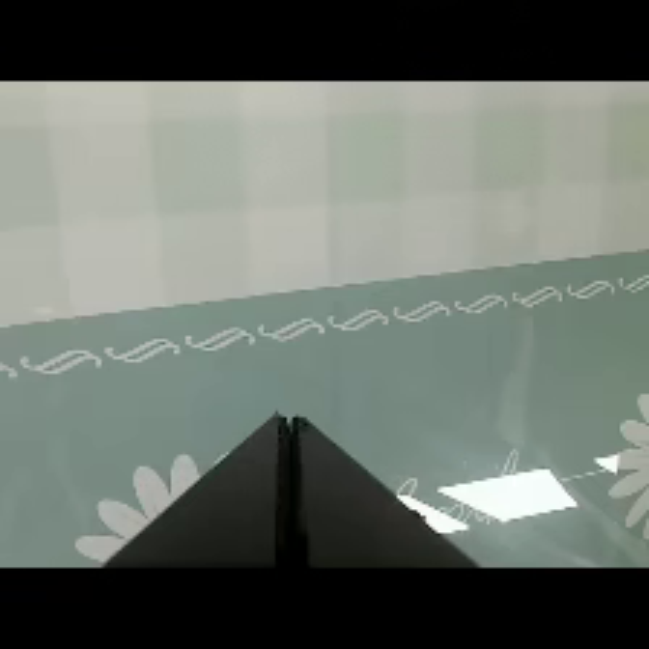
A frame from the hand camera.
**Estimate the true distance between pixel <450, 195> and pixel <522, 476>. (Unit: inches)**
Just about 6.8 in.

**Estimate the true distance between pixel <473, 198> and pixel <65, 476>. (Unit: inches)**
Just about 9.2 in.

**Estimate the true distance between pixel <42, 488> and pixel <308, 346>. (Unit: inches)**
Just about 5.4 in.

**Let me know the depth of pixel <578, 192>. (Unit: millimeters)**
Around 366 mm.

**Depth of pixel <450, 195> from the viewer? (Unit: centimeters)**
It's roughly 34.2 cm from the lens.

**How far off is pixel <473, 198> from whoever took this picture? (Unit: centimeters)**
Approximately 34.6 cm.

